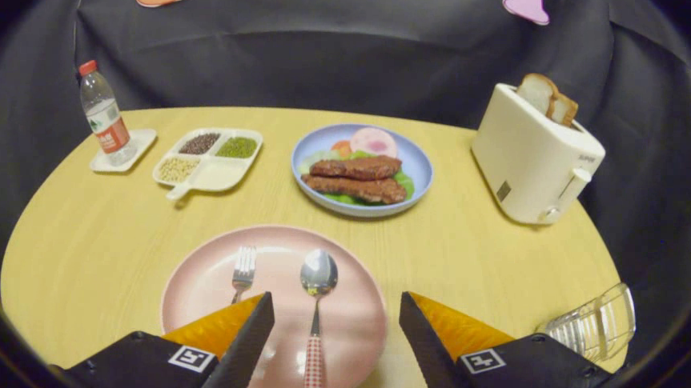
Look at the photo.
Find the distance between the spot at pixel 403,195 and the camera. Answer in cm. 30.7 cm
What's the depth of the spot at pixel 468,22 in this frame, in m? 0.442 m
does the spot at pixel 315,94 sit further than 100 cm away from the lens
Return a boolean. False
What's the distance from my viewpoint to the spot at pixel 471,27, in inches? 17.8 in
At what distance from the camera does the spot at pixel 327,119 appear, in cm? 52.0 cm
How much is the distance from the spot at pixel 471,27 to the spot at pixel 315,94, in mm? 458 mm
